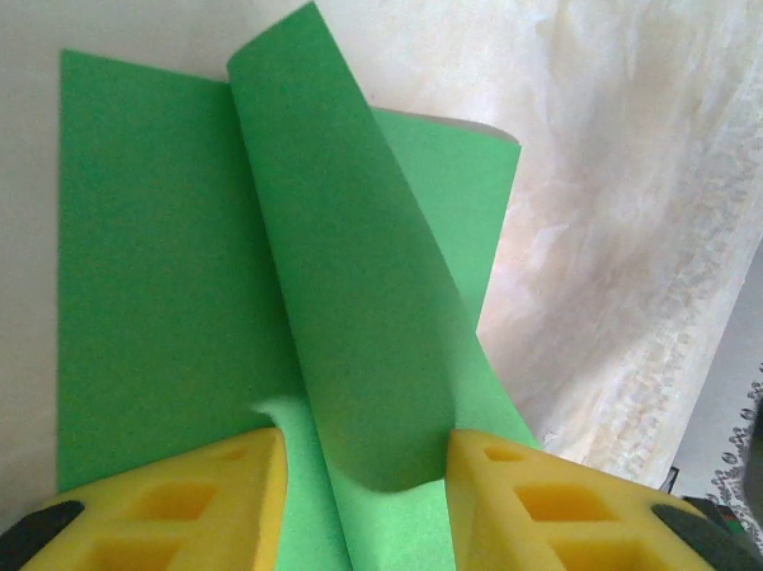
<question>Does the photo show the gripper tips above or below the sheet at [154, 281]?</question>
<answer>below</answer>
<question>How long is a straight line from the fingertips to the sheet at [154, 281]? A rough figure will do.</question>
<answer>about 5 centimetres</answer>
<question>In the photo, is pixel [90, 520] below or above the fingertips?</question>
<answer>below</answer>
